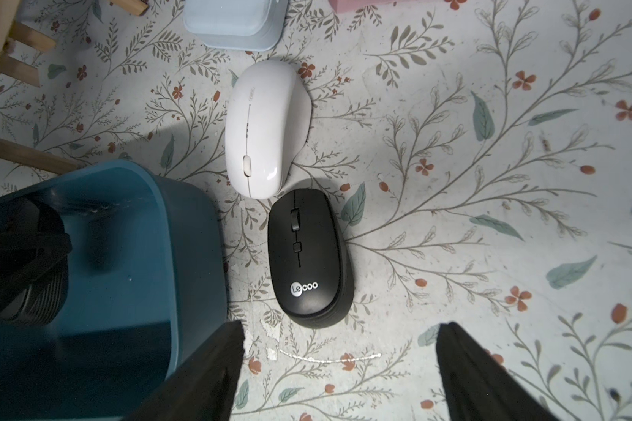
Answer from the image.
Q: Horizontally speaking, is the shallow teal-blue plastic storage box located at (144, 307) right of the tool tip? Write 1 for yes and 0 for no.
A: 0
Q: Find the offset of the white mouse located at (268, 109) from the fingertip point, expressed in the gripper frame. (in centimetres)
A: 5.9 cm left, 5.1 cm up and 14.0 cm forward
Q: Can you tell me the distance from the gripper's fingers to the black mouse located at (312, 274) in centimetres?
A: Around 8.6 cm
